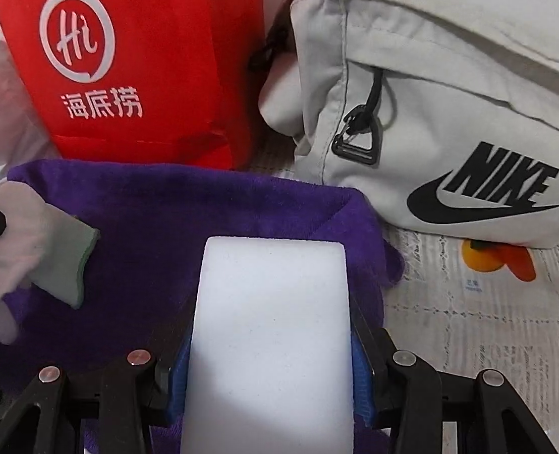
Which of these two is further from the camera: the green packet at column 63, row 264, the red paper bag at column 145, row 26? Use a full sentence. Of the green packet at column 63, row 264 and the red paper bag at column 145, row 26, the one with the larger depth is the green packet.
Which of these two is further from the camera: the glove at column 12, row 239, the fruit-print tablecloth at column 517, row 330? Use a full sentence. Of the glove at column 12, row 239 and the fruit-print tablecloth at column 517, row 330, the one with the larger depth is the fruit-print tablecloth.
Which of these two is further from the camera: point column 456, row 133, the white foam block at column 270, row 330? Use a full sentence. Of point column 456, row 133 and the white foam block at column 270, row 330, the one with the larger depth is point column 456, row 133.
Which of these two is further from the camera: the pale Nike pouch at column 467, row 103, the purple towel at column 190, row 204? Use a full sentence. Of the pale Nike pouch at column 467, row 103 and the purple towel at column 190, row 204, the one with the larger depth is the purple towel.
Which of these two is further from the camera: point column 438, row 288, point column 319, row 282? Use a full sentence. Of point column 438, row 288 and point column 319, row 282, the one with the larger depth is point column 438, row 288.
